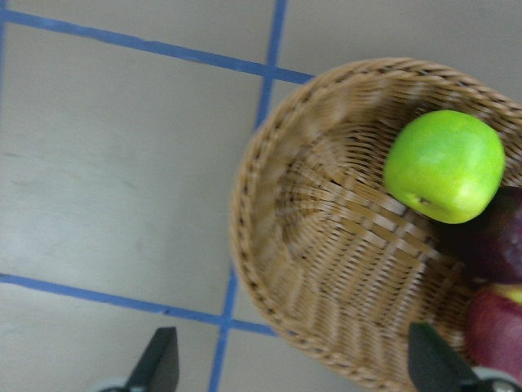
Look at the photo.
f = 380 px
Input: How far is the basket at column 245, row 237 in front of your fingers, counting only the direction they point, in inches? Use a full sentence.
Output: The remaining forward travel before the fingers are even with the basket at column 245, row 237 is 4.7 in.
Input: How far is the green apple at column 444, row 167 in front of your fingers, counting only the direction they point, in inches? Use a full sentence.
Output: The remaining forward travel before the fingers are even with the green apple at column 444, row 167 is 4.8 in.
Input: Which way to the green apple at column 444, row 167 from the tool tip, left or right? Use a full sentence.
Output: Horizontally, the green apple at column 444, row 167 is offset from the gripper to the right.
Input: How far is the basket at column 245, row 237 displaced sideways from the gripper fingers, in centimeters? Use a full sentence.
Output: The lateral shift required before the jaws line up with the basket at column 245, row 237 is 2.5 cm to the left.
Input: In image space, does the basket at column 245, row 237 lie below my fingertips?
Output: No.
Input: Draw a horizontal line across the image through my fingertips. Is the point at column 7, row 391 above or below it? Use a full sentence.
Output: The point at column 7, row 391 appears below the fingertips in the image.
